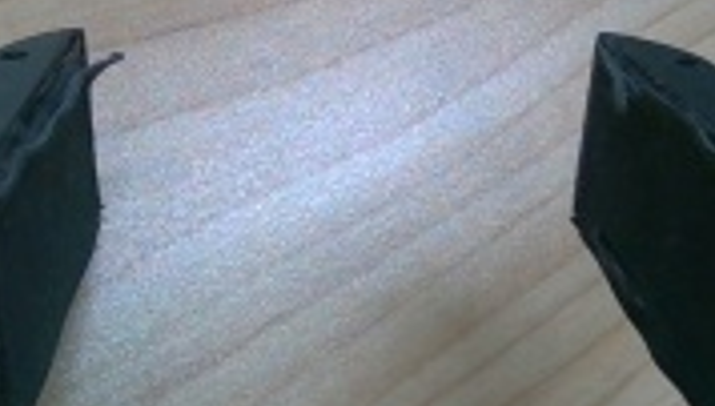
Tell me the depth offset from pixel 596,227 to pixel 475,150. (in cm) Round it. Answer in JSON.
Answer:
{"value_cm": 3}
What distance is pixel 18,62 from the camera at in cm? Round it. Answer in JSON.
Answer:
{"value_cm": 8}
How much distance separates the camera from pixel 475,371 in cm? Round it. Answer in JSON.
Answer:
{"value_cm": 12}
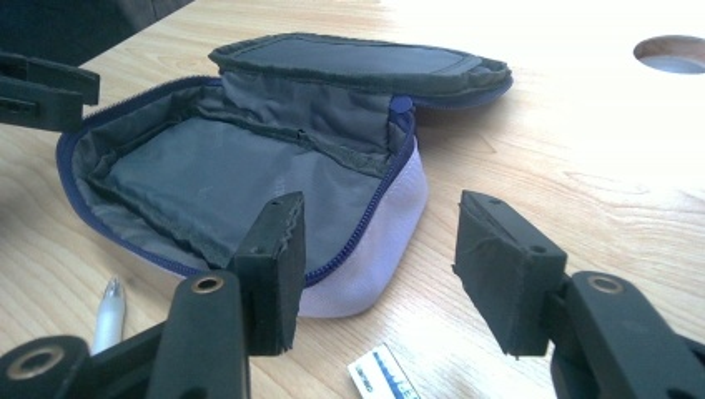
What distance is pixel 123,113 from the camera at in cm? Round it. Answer in JSON.
Answer:
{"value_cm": 24}
How much distance separates the camera from pixel 190,290 in cm? Round it. Answer in JSON.
Answer:
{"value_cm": 7}
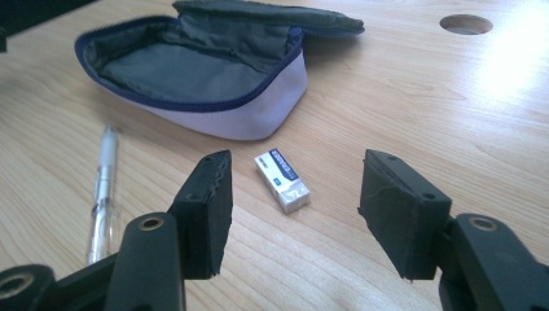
What distance is pixel 513,84 from the camera at in cm? Round it. Answer in JSON.
Answer:
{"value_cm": 23}
How much distance separates the camera from pixel 113,204 in cm? Round it. Answer in JSON.
Answer:
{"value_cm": 19}
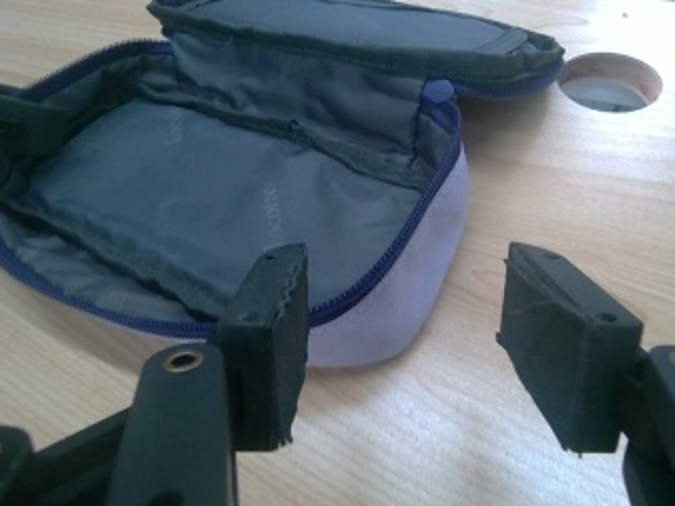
What distance is pixel 600,85 from the camera at in cm? Round it. Answer in JSON.
Answer:
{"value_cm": 24}
How much distance separates the camera from pixel 380,131 in cm? Round it. Answer in JSON.
Answer:
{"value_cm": 20}
